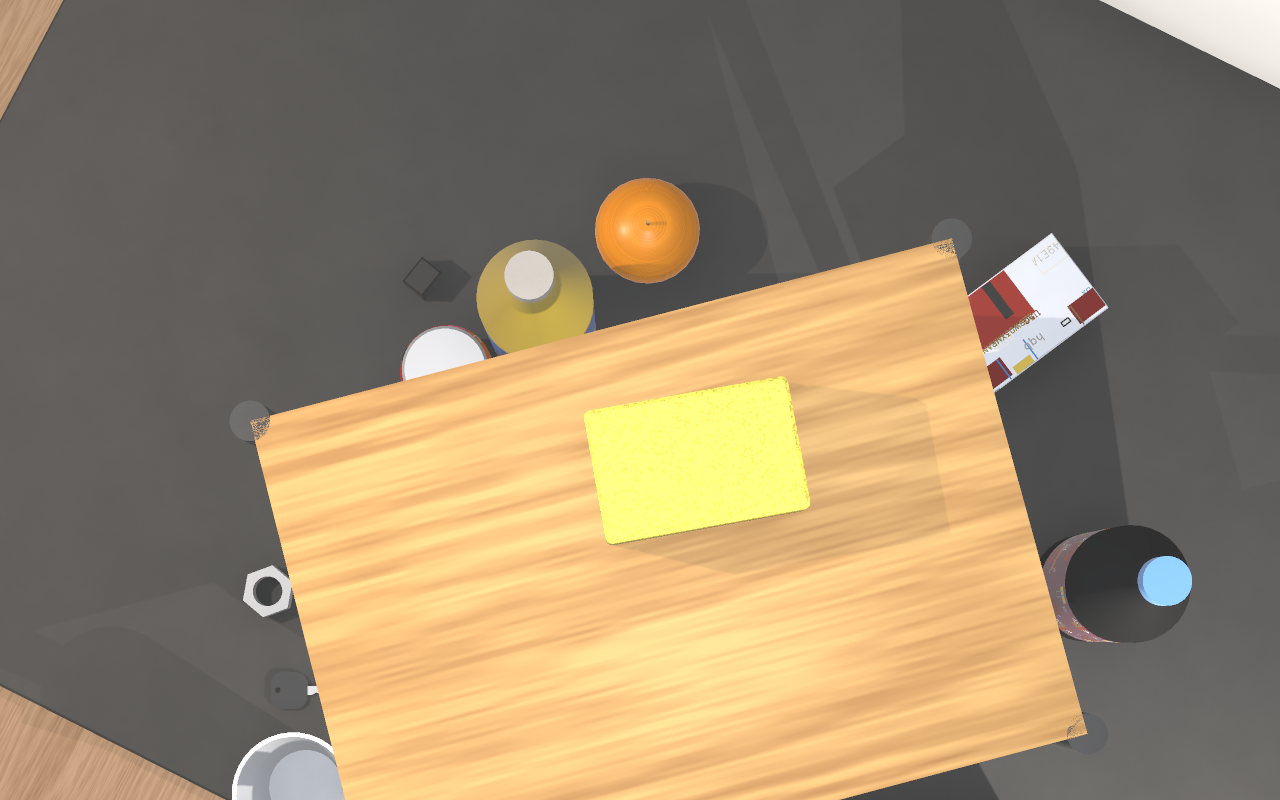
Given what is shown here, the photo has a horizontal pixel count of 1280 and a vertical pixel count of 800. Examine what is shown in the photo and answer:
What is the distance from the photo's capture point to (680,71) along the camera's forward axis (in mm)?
2005

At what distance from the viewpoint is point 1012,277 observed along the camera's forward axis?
1916 mm

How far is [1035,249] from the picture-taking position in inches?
75.50

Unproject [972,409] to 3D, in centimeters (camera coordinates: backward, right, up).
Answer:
(-146.3, 17.6, -0.5)

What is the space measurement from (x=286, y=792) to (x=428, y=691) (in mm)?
541

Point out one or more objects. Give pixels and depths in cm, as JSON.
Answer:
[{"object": "bottle", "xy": [534, 296], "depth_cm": 168.8}, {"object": "block", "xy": [423, 278], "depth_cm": 196.5}]

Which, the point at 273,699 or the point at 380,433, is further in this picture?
the point at 273,699

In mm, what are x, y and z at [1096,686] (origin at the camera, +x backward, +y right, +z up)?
(-1971, 325, -204)

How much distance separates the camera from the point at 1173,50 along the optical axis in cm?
200.9

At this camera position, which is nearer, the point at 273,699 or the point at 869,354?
the point at 869,354

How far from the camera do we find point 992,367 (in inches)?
75.23

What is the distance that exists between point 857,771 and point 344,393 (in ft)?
2.160

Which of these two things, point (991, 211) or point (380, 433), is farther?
point (991, 211)

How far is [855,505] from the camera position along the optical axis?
1.459 meters

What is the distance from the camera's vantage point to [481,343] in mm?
1905

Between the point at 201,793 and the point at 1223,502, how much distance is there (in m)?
1.139

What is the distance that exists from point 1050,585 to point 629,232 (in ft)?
1.241

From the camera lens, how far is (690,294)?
1.992m
